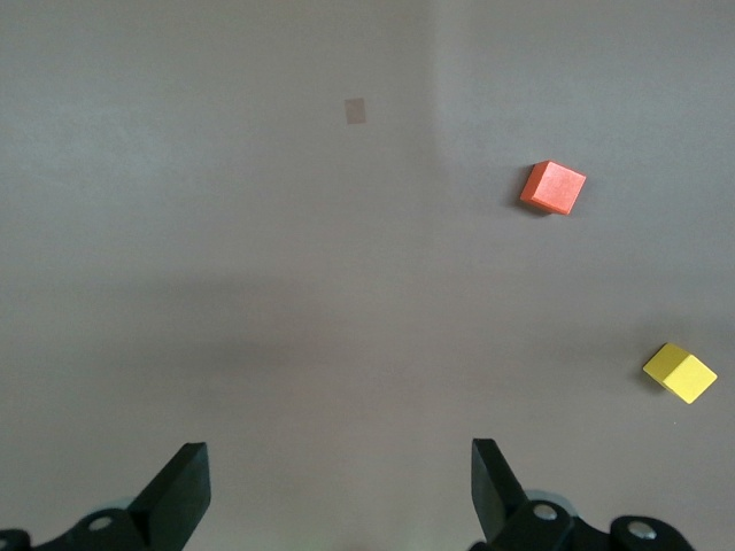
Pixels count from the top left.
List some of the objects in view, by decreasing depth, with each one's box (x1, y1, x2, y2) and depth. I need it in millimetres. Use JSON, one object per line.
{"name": "yellow cube", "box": [643, 343, 717, 404], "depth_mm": 562}
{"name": "red cube", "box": [520, 160, 586, 215], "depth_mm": 519}

